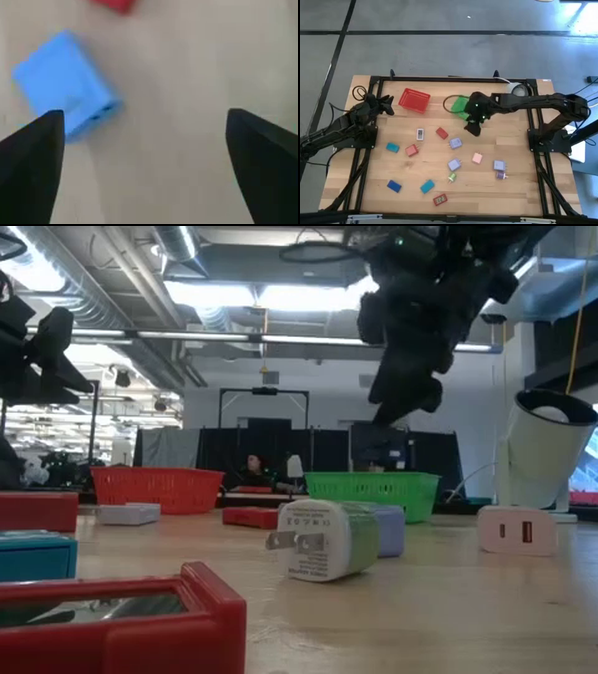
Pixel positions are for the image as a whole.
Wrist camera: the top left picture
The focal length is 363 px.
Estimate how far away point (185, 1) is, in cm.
23.4
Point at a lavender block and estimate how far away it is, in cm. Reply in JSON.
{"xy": [64, 82], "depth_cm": 21.9}
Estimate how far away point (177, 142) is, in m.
0.217
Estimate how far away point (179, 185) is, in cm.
21.2
